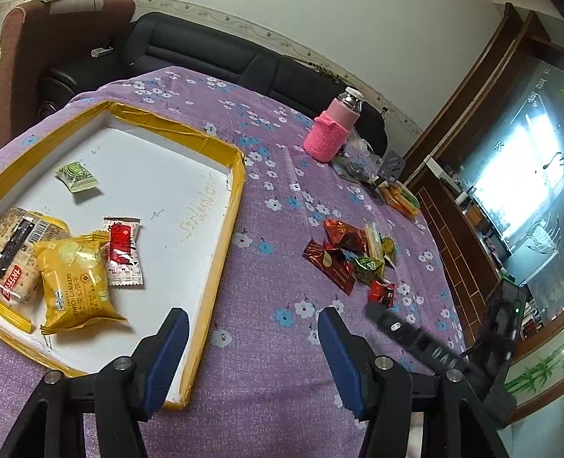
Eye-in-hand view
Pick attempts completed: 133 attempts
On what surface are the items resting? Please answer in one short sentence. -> The items are on a table covered with a purple floral cloth.
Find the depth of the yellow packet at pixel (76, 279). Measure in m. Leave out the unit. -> 0.128
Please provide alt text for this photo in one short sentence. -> Robotic grippers reach over a table holding wrapped snacks, a pink bottle and a white box with yellow edges.
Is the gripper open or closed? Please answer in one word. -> Open
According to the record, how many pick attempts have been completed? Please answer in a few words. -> 133 attempts
